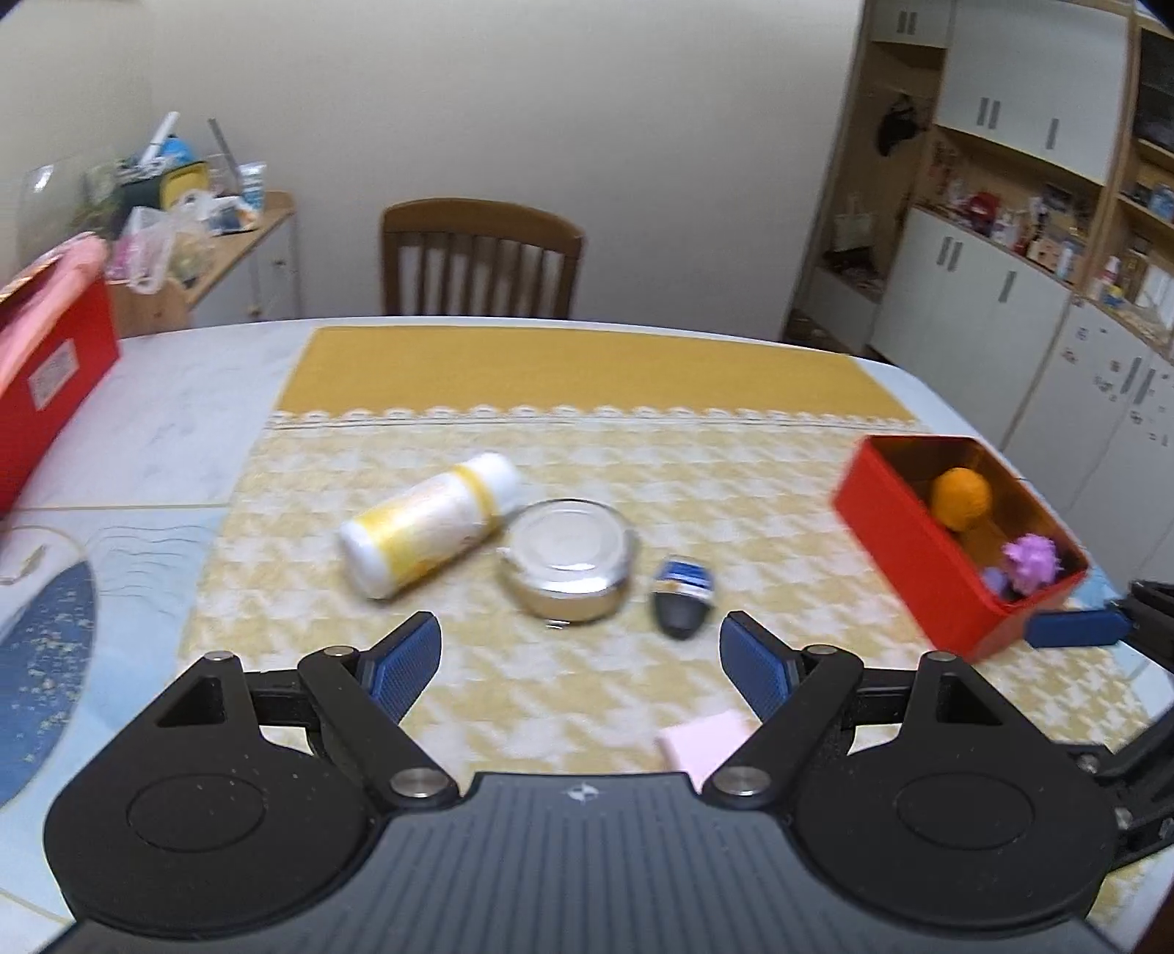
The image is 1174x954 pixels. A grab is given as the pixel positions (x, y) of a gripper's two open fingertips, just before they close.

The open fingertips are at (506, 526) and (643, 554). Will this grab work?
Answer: No

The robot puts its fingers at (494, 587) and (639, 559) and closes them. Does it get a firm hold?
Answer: Yes

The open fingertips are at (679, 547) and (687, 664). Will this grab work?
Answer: Yes

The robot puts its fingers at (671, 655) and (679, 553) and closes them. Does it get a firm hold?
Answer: Yes

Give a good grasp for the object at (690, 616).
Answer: [[676, 548], [677, 662]]

